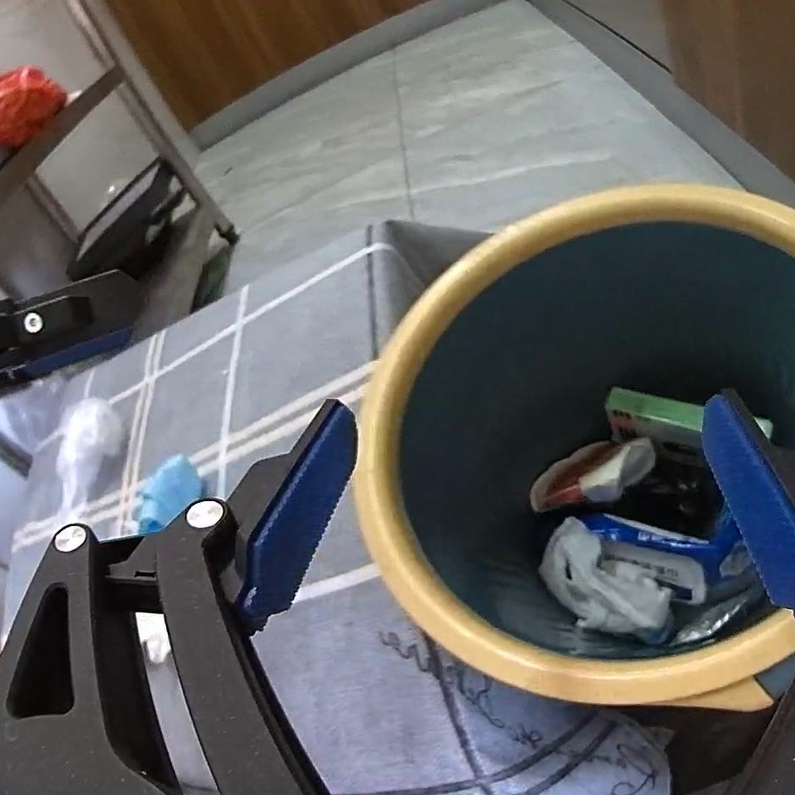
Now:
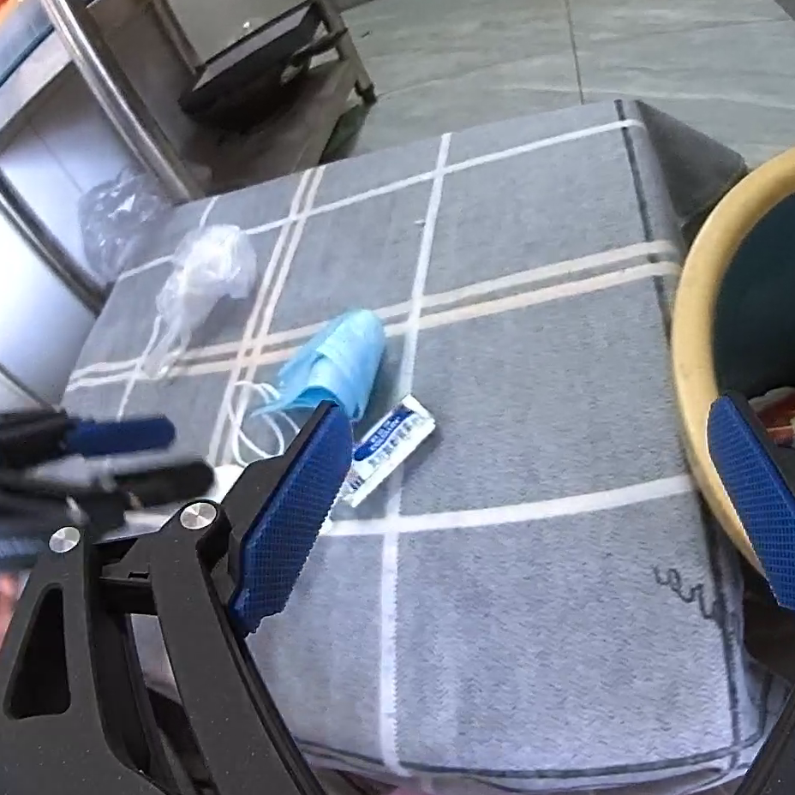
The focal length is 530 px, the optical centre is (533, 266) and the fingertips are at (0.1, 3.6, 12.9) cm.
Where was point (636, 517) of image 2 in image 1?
[366, 592]
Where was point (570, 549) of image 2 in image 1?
[325, 621]
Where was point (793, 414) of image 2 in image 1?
[585, 471]
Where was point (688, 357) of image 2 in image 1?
[364, 464]
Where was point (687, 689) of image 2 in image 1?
[418, 729]
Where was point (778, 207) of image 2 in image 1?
[468, 308]
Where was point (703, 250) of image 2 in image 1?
[384, 369]
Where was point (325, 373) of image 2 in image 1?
[150, 508]
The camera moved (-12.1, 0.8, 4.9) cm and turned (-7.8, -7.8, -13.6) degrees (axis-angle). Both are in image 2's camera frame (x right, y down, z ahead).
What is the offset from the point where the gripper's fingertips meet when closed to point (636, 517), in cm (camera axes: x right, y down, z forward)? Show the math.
In image 1: (366, 592)
Lens distortion: too large to triangulate
Estimated depth ≈ 18.8 cm
Right of the camera ≈ 4.1 cm
Down from the camera ≈ 9.9 cm
Offset = (right, down, depth) - fingertips = (4.1, 9.9, 18.8) - (0.1, 3.6, 12.9) = (4.0, 6.3, 5.9) cm
Would the fingertips close on that exact spot? no
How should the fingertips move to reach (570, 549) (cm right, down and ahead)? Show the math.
In image 1: (325, 621)
Lens distortion: too large to triangulate
Estimated depth ≈ 18.6 cm
Right of the camera ≈ 1.5 cm
Down from the camera ≈ 11.1 cm
Offset = (right, down, depth) - fingertips = (1.5, 11.1, 18.6) - (0.1, 3.6, 12.9) = (1.4, 7.5, 5.7) cm
Would the fingertips close on that exact spot? no
